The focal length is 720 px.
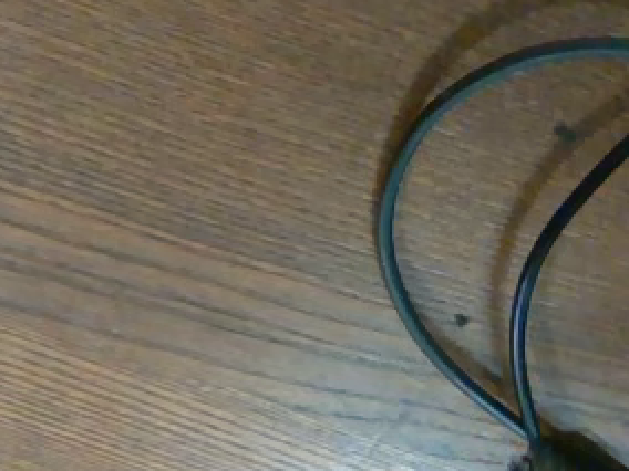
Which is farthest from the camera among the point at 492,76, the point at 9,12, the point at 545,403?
the point at 545,403

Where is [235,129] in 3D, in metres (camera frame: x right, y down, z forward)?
(-0.019, -0.025, 0.169)

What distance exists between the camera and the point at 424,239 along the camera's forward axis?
0.183 metres

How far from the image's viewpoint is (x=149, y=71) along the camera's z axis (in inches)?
6.39

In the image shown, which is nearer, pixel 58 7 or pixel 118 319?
pixel 58 7

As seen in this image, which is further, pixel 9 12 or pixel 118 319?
pixel 118 319

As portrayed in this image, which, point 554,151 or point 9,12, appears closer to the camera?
point 9,12

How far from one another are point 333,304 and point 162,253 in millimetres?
45

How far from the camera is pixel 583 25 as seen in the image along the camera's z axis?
0.175 metres

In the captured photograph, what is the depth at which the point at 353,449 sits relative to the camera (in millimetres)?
197

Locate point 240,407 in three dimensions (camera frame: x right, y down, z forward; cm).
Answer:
(-2.0, 4.5, 18.9)

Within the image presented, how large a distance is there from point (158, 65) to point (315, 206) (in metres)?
0.051

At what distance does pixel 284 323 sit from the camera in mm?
184

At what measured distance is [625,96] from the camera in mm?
181

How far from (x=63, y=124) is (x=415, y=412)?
0.116m

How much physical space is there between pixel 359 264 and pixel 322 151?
0.030 m

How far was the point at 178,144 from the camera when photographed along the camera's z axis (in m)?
0.168

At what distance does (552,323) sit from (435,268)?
0.112 feet

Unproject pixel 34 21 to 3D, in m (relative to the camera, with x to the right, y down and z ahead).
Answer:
(-0.064, -0.049, 0.155)

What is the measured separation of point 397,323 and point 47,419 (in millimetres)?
94

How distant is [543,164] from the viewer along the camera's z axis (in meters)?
0.182

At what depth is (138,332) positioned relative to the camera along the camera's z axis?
0.588ft

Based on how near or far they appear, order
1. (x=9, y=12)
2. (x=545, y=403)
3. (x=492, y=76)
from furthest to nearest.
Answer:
1. (x=545, y=403)
2. (x=492, y=76)
3. (x=9, y=12)
